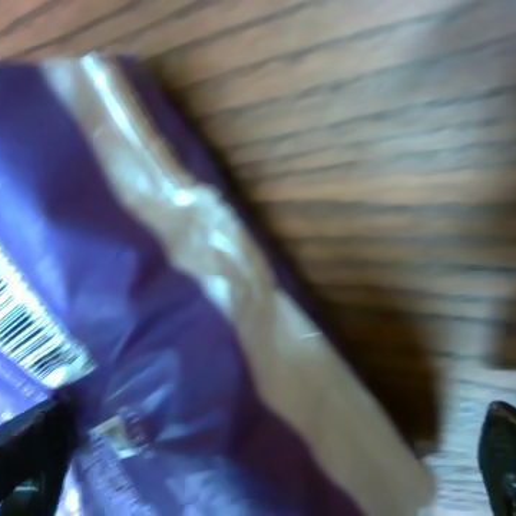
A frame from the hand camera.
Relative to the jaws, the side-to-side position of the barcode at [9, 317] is 51 millimeters to the left.
